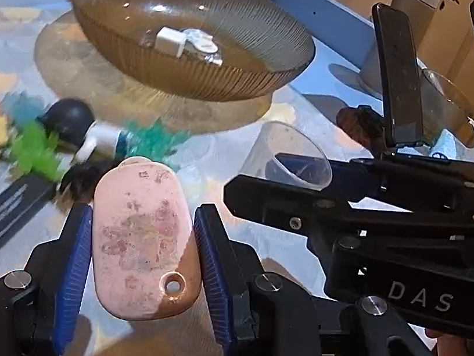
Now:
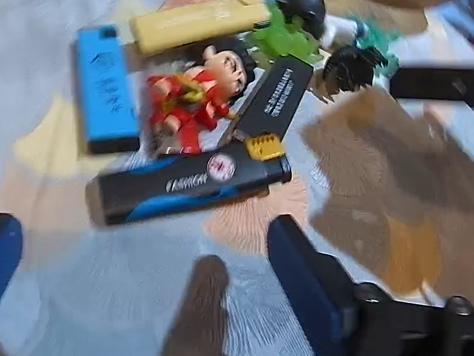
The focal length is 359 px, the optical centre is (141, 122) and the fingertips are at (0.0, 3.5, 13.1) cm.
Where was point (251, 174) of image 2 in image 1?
out of view
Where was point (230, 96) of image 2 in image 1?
out of view
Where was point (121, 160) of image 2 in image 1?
out of view
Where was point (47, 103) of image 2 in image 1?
out of view
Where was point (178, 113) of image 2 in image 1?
out of view
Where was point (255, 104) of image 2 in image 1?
out of view
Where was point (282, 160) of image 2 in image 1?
out of view
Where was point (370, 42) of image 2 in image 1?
[140, 150]
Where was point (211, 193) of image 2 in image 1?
out of view
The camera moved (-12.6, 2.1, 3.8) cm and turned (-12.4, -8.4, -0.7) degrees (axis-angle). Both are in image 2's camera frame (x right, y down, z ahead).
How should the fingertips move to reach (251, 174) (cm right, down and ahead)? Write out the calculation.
In image 1: out of view, so can't triangulate
Depth by eye ≈ 14.0 cm
Right of the camera ≈ 4.5 cm
Down from the camera ≈ 2.1 cm
Offset = (right, down, depth) - fingertips = (4.5, 2.1, 14.0) - (0.0, 3.5, 13.1) = (4.5, -1.4, 0.9) cm
Would closing now pinch that exact spot? maybe
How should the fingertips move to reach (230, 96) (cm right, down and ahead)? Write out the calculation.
In image 1: out of view, so can't triangulate
Depth by eye ≈ 16.9 cm
Right of the camera = (x - centre x) × depth / focal length = (230 - 141) × 16.9 / 359 = 4.2 cm
Down from the camera = (y - centre y) × depth / focal length = (96 - 122) × 16.9 / 359 = -1.2 cm
Offset = (right, down, depth) - fingertips = (4.2, -1.2, 16.9) - (0.0, 3.5, 13.1) = (4.2, -4.7, 3.8) cm
Would closing now pinch that exact spot? no
